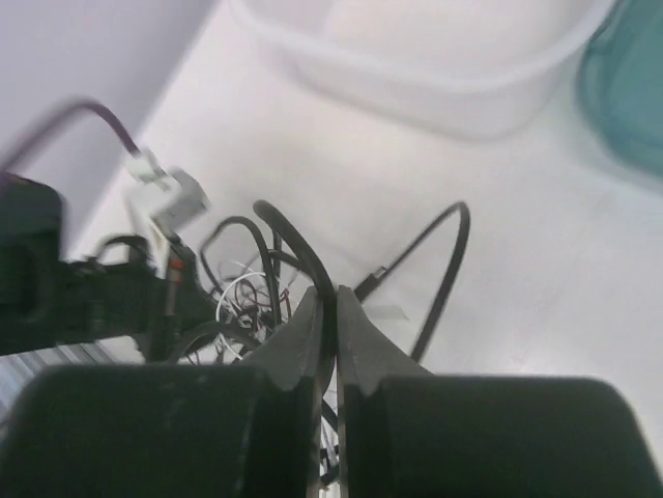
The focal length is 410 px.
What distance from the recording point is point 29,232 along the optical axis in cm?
22.3

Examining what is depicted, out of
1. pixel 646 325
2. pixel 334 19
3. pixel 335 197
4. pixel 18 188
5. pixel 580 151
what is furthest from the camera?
pixel 334 19

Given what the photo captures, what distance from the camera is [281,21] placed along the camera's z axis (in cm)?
47.1

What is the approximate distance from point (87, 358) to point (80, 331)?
33.8 centimetres

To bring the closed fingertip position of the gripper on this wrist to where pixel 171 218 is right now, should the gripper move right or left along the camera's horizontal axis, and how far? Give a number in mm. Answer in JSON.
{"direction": "left", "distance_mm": 116}

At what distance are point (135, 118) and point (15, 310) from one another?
0.503 metres

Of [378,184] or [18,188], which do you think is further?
[378,184]

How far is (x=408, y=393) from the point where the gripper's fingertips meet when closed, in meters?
0.116

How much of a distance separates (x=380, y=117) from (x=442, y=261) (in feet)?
0.622

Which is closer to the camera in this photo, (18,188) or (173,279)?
(18,188)

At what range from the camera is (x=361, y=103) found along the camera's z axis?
0.485 meters

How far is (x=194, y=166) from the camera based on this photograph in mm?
568

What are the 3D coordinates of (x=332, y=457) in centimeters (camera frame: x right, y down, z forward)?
(-0.1, 20.7, 41.1)

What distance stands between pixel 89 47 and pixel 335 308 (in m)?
0.629

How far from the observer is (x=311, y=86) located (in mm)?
532

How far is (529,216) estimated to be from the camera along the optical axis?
40.6cm

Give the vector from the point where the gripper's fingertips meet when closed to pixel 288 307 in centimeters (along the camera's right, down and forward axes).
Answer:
(-5.0, 4.4, 31.9)

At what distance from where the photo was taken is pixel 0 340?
0.809 ft

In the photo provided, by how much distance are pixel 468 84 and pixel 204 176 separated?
378 mm

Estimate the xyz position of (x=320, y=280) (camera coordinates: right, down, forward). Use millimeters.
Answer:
(-4, 9, 137)

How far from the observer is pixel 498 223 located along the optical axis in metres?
0.415

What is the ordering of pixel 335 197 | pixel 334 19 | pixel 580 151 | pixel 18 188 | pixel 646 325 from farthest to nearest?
pixel 334 19, pixel 335 197, pixel 580 151, pixel 646 325, pixel 18 188

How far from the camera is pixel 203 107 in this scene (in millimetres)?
589

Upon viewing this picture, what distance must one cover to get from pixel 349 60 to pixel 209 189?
11.08 inches

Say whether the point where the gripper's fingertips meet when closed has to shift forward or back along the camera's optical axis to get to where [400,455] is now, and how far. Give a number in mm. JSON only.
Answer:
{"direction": "back", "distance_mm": 115}

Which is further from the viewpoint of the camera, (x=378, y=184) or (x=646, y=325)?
(x=378, y=184)

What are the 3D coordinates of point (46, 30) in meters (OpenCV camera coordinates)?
(-0.365, -0.285, 0.511)
